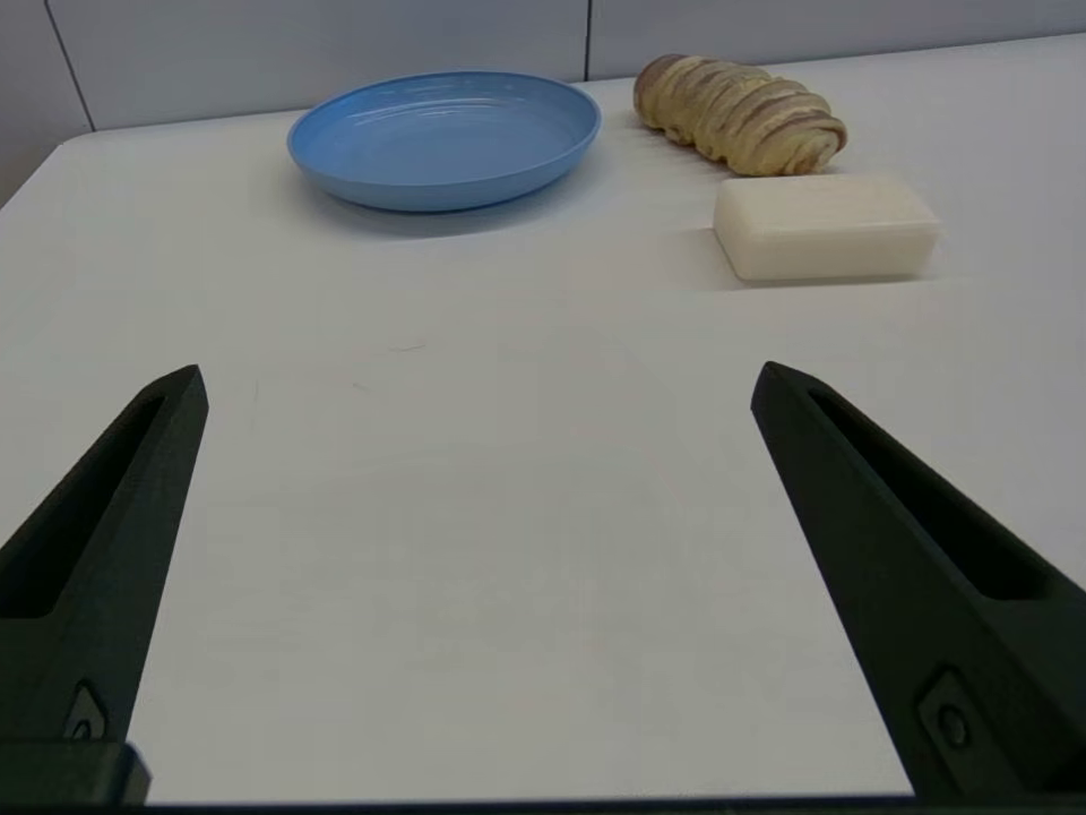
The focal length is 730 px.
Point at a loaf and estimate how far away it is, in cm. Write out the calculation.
Position in the image: (727, 109)
Opposite edges: (723, 160), (756, 68)
Size in pixels = √((756 − 723)² + (160 − 68)²) = 98 px
True size ≈ 6.0 cm
Depth = focal length × true size ÷ size in pixels = 730 × 6.0 ÷ 98 = 44.7 cm
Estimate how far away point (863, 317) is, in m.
0.32
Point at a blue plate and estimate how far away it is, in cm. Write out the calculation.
Position in the image: (431, 143)
Opposite edges: (292, 155), (598, 127)
Size in pixels = √((598 − 292)² + (155 − 127)²) = 307 px
True size ≈ 19.6 cm
Depth = focal length × true size ÷ size in pixels = 730 × 19.6 ÷ 307 = 46.6 cm
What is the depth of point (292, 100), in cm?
59.6
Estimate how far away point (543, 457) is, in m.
0.27
